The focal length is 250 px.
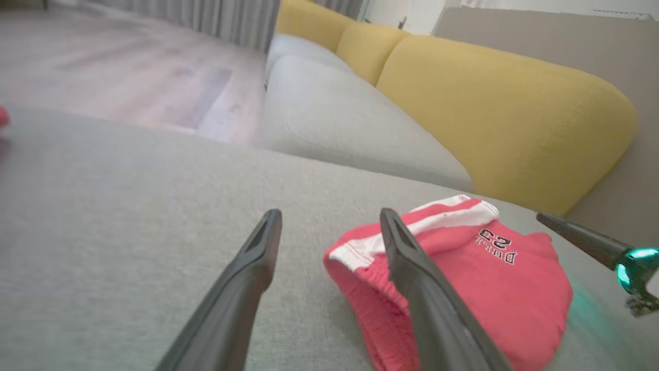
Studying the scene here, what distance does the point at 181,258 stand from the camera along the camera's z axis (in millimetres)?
165

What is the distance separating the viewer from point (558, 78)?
1.977ft

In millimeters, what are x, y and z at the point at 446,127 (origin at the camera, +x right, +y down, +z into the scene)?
(418, -247, 894)

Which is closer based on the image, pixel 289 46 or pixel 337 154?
pixel 337 154

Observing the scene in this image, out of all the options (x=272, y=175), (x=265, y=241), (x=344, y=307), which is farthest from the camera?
(x=272, y=175)

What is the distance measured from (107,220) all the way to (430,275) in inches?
8.19

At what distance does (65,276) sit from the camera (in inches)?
5.22

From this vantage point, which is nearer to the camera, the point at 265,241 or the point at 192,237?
the point at 265,241

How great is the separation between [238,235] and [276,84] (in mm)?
834

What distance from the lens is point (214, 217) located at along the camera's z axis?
0.666ft

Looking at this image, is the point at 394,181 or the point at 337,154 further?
the point at 337,154

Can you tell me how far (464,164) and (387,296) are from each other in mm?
774

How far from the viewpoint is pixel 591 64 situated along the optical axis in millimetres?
767

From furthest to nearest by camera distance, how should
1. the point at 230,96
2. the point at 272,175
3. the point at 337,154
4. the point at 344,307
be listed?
the point at 230,96 > the point at 337,154 > the point at 272,175 > the point at 344,307

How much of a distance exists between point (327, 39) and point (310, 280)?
2.700m

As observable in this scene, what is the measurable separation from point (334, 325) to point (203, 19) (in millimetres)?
3685

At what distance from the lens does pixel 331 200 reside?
0.914 ft

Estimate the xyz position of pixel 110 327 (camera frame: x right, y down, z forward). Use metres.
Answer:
(-0.112, 0.067, 0.123)

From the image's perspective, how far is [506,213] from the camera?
0.455 m

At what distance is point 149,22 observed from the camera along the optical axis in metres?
2.410

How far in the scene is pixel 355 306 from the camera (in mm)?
153

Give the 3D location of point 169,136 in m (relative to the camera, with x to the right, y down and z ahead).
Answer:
(-0.186, -0.069, 0.287)

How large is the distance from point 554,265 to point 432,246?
0.171m
